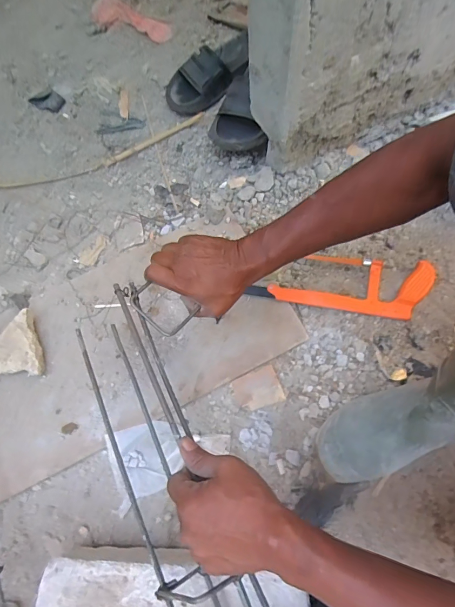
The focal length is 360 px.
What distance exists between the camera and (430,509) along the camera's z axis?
0.48m

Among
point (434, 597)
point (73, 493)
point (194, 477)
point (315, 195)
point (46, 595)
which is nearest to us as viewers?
point (434, 597)

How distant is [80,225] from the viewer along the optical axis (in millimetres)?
743

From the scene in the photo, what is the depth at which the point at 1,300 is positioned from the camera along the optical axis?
0.69 m

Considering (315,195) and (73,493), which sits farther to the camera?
(73,493)

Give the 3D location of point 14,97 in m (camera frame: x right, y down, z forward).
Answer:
(-0.494, -0.478, 0.853)

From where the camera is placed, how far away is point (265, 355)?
1.967 feet

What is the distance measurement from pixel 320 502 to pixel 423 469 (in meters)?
0.16

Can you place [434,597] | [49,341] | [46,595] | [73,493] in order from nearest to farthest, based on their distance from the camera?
[434,597] < [46,595] < [73,493] < [49,341]

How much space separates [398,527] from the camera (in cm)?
47.8

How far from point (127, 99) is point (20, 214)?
0.36 meters

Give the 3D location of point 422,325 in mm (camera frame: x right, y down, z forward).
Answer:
(326, 36, 589)

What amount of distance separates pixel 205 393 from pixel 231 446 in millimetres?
94

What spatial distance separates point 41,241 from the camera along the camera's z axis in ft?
2.39

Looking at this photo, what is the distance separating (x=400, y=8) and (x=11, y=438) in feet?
2.80

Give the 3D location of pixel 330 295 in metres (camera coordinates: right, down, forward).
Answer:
(0.179, -0.014, 0.612)

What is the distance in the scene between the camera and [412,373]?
0.55m

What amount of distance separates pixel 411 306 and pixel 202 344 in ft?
1.17

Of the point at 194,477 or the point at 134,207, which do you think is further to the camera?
the point at 134,207

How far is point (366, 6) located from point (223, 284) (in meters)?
0.39

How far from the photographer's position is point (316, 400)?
0.57 meters

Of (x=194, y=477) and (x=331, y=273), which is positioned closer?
(x=194, y=477)

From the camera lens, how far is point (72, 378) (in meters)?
0.62
